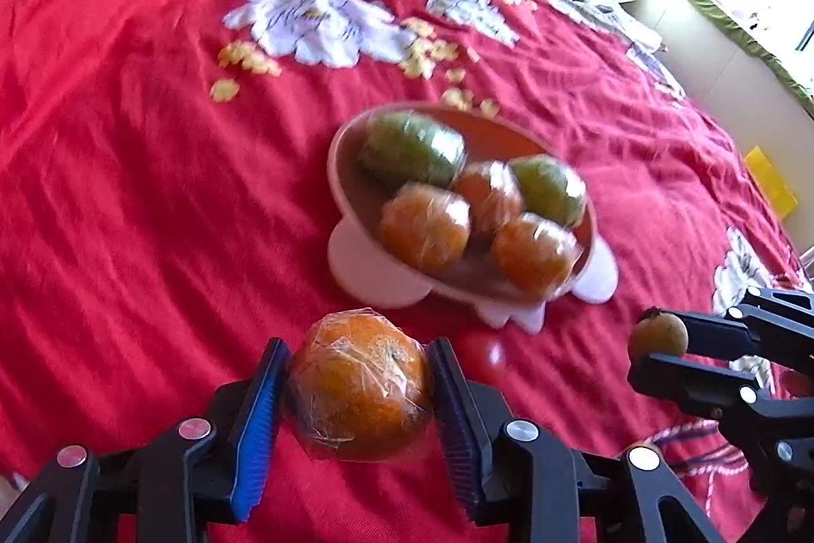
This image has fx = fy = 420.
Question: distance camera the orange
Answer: I'd say 9.6 centimeters.

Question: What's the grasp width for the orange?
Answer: The orange: about 3.5 centimeters.

